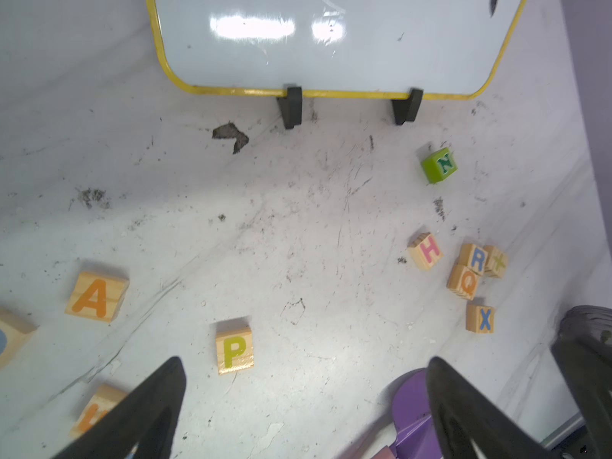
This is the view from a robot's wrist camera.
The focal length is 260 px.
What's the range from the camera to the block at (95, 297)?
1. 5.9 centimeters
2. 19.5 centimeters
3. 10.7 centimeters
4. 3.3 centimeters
2

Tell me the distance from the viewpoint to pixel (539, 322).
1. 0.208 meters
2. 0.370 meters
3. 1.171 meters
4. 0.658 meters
2

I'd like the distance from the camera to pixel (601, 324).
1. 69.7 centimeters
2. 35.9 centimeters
2

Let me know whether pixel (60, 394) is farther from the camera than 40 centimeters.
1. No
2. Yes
1

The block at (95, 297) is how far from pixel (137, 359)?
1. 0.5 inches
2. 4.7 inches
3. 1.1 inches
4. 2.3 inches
4

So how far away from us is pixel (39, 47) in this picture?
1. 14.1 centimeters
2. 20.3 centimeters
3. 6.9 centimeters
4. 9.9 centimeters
2

